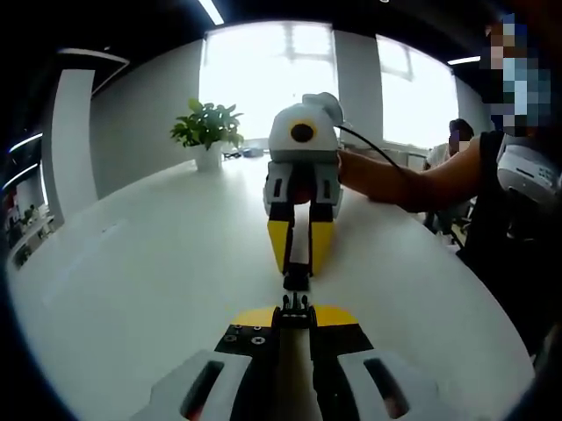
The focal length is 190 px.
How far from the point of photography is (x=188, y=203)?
37.9 centimetres

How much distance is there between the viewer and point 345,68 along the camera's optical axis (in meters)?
1.639

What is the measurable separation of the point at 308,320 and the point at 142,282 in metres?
0.182

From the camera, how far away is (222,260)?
19.7 centimetres

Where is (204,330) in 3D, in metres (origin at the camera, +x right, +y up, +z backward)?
(-0.066, -0.085, -0.114)

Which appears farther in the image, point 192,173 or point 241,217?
point 192,173

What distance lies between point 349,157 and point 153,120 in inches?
101.40

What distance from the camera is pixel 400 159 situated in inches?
79.23

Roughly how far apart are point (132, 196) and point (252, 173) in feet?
1.569

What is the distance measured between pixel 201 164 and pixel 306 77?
190.5 cm

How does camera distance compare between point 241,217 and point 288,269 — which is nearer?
point 288,269

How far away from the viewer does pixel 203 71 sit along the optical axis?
1600 millimetres

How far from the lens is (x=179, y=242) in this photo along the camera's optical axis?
0.229m

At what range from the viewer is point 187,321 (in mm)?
119

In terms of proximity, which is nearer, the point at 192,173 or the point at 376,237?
the point at 376,237

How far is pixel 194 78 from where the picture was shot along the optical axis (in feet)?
5.141

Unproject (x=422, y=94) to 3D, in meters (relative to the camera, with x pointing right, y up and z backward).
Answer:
(1.958, 1.850, -1.704)

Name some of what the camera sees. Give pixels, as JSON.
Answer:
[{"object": "big white round table", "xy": [132, 281]}]
